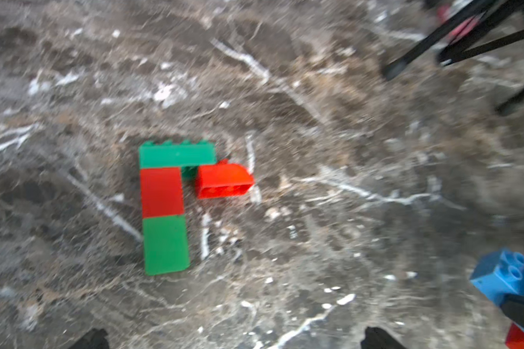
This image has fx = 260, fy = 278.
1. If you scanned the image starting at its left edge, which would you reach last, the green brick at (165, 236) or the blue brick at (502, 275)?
The blue brick.
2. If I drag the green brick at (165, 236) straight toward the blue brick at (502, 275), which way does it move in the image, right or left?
Right.
